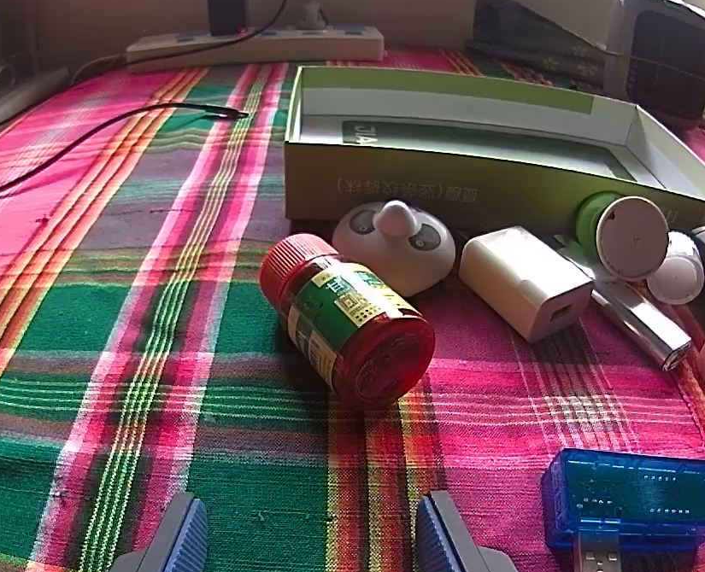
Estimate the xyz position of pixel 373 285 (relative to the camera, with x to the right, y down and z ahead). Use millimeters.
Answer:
(6, 0, 145)

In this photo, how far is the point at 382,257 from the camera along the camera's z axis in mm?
188

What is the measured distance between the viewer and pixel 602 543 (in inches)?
4.20

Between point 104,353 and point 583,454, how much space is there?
151 millimetres

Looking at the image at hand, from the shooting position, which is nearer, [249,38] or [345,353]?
[345,353]

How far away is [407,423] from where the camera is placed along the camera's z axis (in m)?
0.146

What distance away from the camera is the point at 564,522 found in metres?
0.110

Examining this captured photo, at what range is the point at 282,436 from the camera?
140 mm

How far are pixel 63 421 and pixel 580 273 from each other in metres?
0.180

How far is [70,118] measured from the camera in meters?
0.362

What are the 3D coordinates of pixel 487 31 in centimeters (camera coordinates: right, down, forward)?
(16.7, -31.5, 57.7)

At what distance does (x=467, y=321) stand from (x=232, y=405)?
8.8 centimetres

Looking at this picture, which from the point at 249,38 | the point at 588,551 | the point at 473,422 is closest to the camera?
the point at 588,551

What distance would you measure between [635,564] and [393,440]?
0.253 ft

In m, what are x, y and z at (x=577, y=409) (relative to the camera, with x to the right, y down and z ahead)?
(0.072, 0.037, 0.153)

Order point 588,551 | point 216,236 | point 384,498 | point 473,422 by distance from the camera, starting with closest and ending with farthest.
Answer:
point 588,551 < point 384,498 < point 473,422 < point 216,236

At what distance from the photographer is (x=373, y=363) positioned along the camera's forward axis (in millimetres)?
137

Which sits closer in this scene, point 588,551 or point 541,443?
point 588,551

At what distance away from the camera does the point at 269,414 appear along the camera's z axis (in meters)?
0.146

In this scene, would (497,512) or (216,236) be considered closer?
(497,512)

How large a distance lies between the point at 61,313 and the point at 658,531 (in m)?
0.209

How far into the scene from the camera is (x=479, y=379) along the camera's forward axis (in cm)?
16.2

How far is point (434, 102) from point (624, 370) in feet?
0.752
